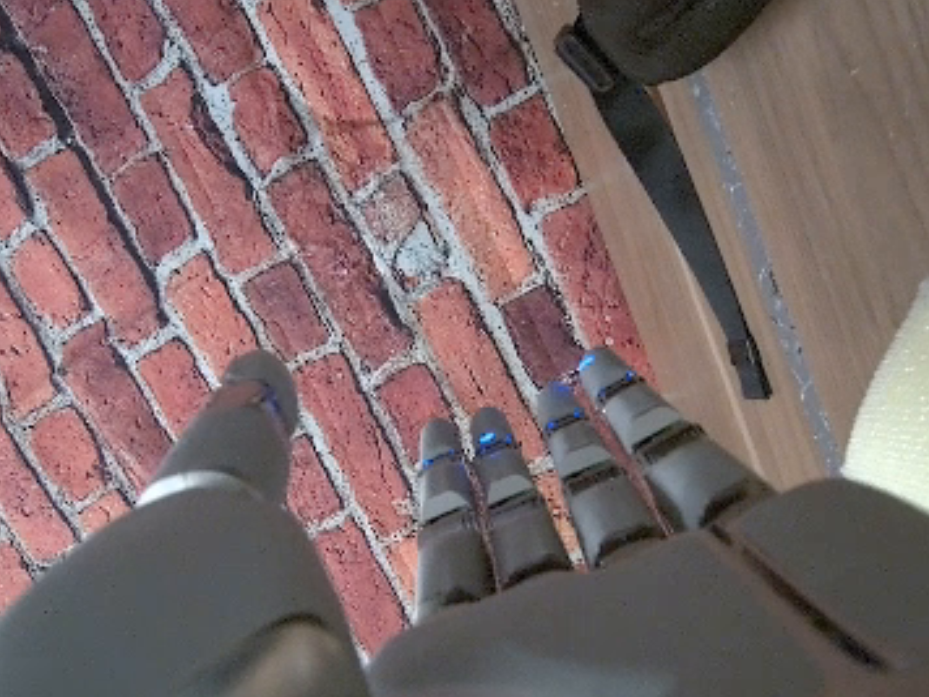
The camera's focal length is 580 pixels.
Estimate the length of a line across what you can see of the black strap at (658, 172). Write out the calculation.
Actual size ≈ 18.9 cm
Opposite edges: (576, 21), (763, 365)
Size in the image = sqrt((763 - 576)^2 + (365 - 21)^2) = 392 px
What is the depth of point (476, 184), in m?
0.544
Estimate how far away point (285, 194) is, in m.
0.557
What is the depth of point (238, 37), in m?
0.540
